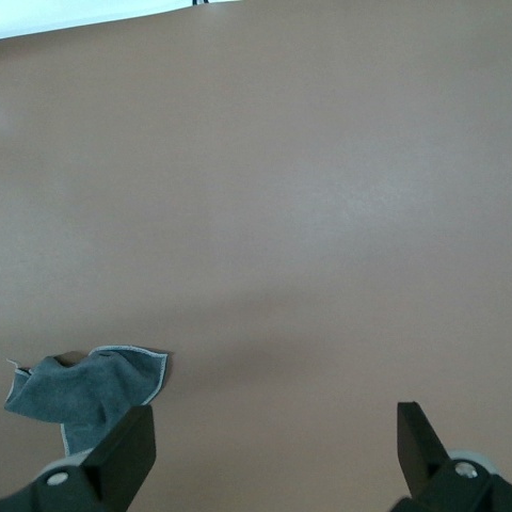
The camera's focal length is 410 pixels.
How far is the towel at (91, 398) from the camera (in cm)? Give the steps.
True span ≈ 20.8 cm
Edge pixels: (17, 413), (160, 386)
Span in pixels = √((160 - 17)² + (413 - 386)²) = 146 px
Distance = focal length × true span / span in pixels = 410 × 20.8 / 146 = 58.4 cm
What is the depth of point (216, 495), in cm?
63.6
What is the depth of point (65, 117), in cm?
60.0
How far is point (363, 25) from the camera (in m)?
0.598
